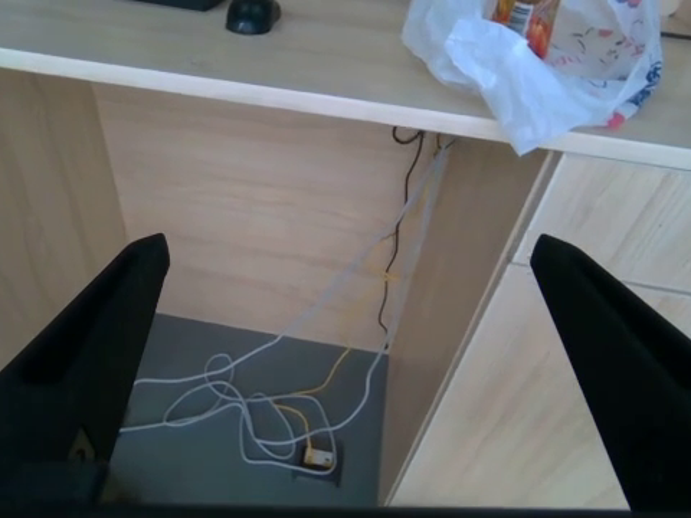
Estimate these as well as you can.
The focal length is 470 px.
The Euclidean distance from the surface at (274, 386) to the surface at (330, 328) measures 22.1 centimeters.
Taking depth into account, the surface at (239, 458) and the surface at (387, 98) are 99.0 centimeters apart.
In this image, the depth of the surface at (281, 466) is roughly 113.7 centimeters.
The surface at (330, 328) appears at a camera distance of 134.2 centimeters.
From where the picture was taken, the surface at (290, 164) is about 102.8 centimeters away.
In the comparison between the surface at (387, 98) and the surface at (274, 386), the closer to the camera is the surface at (387, 98).
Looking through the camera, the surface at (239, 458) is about 114.0 centimeters away.
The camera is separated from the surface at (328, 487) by 111.8 centimeters.
